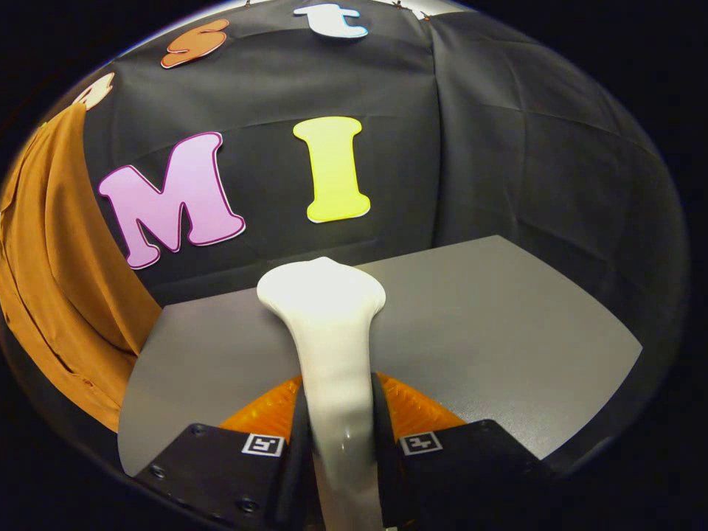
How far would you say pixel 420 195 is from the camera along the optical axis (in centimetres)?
76.5

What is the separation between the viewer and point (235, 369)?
17.7cm

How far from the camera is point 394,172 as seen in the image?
0.680 metres

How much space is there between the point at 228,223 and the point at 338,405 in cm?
58.5

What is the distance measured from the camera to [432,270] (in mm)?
287

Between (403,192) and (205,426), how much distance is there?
0.783 metres

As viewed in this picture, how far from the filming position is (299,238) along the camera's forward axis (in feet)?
2.167

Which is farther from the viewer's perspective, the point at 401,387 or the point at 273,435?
the point at 401,387

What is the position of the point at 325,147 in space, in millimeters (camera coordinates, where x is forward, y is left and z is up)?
(560, 70, 357)

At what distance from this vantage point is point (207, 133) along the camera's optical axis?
16.36 inches

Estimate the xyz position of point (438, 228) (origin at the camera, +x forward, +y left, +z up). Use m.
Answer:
(0.879, -0.324, 0.162)

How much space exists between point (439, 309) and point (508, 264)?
0.492ft

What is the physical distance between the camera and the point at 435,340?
7.82 inches

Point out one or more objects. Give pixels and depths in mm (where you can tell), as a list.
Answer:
- black cloth wall (515, 147): 513 mm
- grey table (493, 324): 204 mm
- white garment steamer (327, 324)
- brown garment (54, 273)

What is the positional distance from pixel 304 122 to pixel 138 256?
60.5 cm

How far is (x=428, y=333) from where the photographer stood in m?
0.206

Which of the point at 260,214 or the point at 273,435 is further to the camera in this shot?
the point at 260,214

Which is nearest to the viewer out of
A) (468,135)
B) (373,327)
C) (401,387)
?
(401,387)
